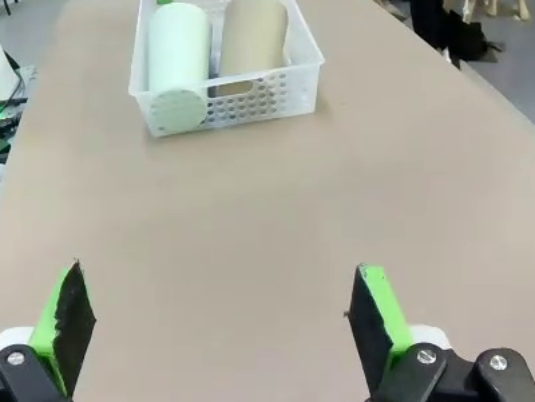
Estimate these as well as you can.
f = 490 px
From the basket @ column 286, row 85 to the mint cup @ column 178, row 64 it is 5 inches.
